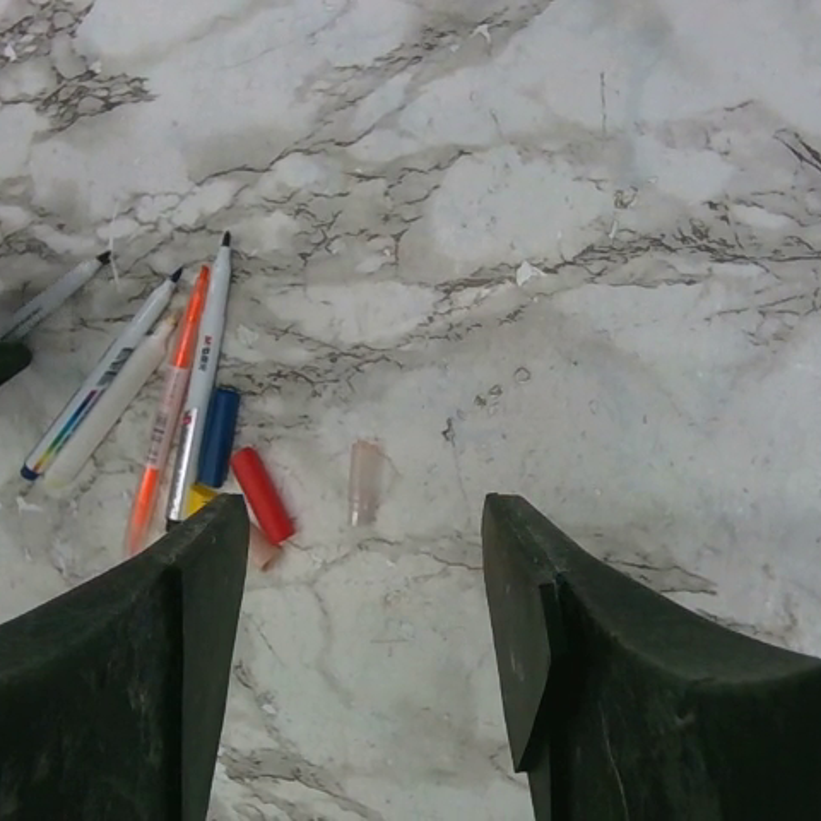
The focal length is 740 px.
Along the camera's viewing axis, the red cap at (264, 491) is 314 mm out.
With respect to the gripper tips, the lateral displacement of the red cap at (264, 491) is 50 mm left.
